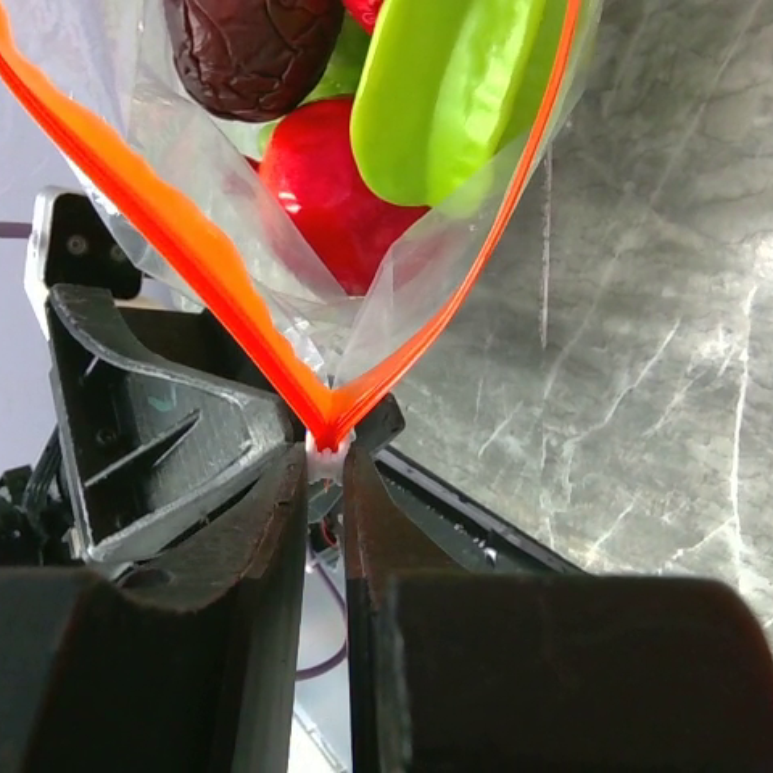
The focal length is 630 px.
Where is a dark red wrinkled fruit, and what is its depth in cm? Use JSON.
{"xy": [252, 57], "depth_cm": 18.4}
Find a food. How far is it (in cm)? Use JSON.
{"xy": [310, 173], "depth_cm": 19.7}
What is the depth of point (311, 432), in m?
0.140
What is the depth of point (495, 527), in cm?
33.8
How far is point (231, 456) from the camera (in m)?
0.167
